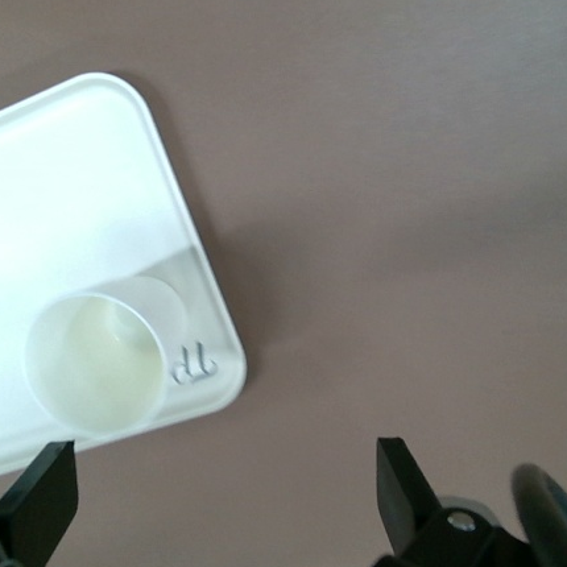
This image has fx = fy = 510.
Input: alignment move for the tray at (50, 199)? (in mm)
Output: Slide 118 millimetres to the left and 80 millimetres up.
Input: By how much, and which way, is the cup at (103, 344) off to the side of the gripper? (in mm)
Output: Best guess: 89 millimetres to the left.
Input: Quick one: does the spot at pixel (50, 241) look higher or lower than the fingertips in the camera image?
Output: The spot at pixel (50, 241) is higher in the camera image.
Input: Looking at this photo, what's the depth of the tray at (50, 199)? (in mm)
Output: I'd estimate 317 millimetres.
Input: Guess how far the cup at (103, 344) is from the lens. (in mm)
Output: It's roughly 329 millimetres from the lens.
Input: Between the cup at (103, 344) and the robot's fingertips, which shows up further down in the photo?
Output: In the photo, the robot's fingertips appear further down.
